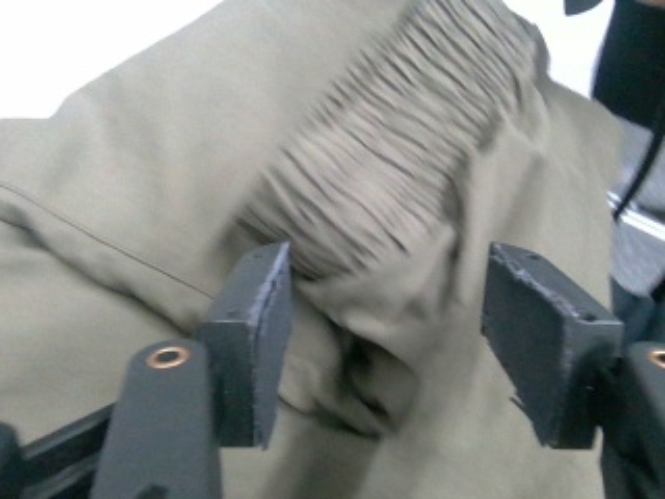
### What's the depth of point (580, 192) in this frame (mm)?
236 mm

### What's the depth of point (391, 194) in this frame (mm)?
163 mm

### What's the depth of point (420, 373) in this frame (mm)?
158 mm

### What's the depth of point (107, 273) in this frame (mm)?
167 mm

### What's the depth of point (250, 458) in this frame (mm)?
141 mm

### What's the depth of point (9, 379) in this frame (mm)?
143 mm

